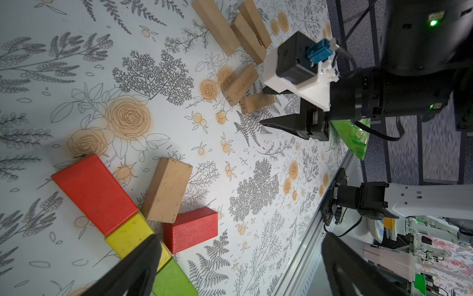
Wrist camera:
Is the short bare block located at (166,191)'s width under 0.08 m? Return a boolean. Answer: true
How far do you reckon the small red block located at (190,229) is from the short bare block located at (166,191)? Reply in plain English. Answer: Around 0.052 m, point to point.
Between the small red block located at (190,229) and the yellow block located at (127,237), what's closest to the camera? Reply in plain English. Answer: That would be the yellow block.
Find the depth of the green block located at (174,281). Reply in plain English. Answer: 0.174 m or so.
